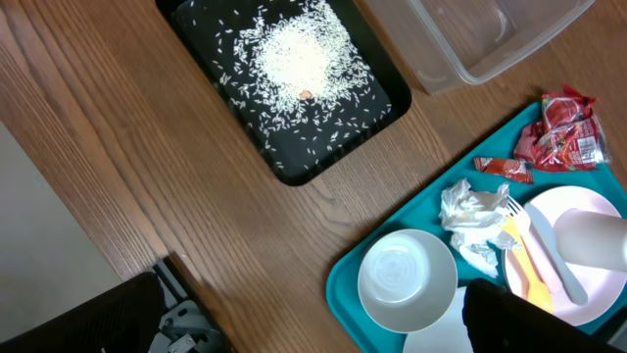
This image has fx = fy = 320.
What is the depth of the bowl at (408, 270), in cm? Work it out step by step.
Physical size ≈ 11.8 cm
Edges: (407, 229), (407, 331)
Size in pixels = 331 − 229 = 102 px
Distance = focal length × physical size ÷ size in pixels = 320 × 11.8 ÷ 102 = 37.0 cm
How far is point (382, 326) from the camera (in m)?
0.367
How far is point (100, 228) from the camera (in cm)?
36.7
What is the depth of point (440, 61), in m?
0.331
